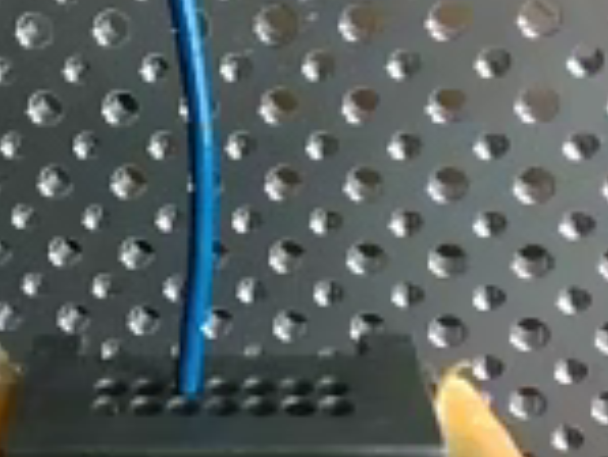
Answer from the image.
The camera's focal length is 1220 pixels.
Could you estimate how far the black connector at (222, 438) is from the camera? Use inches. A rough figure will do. about 5 inches
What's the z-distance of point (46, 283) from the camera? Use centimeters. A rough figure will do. about 33 centimeters
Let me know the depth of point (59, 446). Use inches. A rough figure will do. about 4 inches
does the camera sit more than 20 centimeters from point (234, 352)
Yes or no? yes
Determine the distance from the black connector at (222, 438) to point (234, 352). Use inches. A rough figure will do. about 8 inches
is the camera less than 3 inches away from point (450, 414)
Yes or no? no
